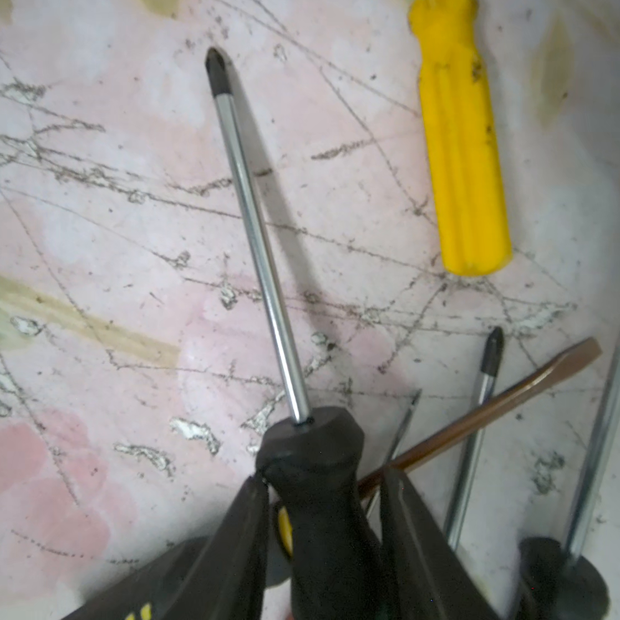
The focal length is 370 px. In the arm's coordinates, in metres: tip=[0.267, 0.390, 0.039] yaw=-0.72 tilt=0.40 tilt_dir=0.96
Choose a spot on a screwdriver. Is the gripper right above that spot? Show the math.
Screwdriver: pixel (454, 85)
Going straight down, the gripper lands at: (323, 492)
Gap right in the picture ≈ 0.030 m
Gap up in the picture ≈ 0.096 m
Picture right, in the arm's axes = (cos(yaw), sin(yaw)) = (cos(-0.72), sin(-0.72)) = (0.752, -0.659)
Picture up, in the arm's axes = (-sin(yaw), cos(yaw)) = (0.659, 0.752)
Move = gap right × picture right + gap up × picture up = 0.030 × (0.752, -0.659) + 0.096 × (0.659, 0.752) = (0.086, 0.052) m
Target = tip + move = (0.267, 0.390) + (0.086, 0.052) = (0.353, 0.442) m
Distance to move = √(0.086² + 0.052²) = 0.100 m
Lined up (within 0.02 m)? 0.100 ≥ 0.02, so no
